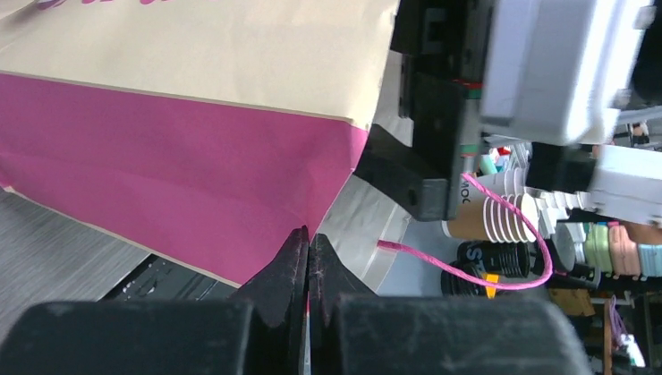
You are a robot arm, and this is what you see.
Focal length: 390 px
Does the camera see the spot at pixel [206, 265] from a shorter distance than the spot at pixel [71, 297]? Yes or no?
yes

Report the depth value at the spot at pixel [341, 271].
0.10 meters

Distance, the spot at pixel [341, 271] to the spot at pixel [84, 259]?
0.28 meters

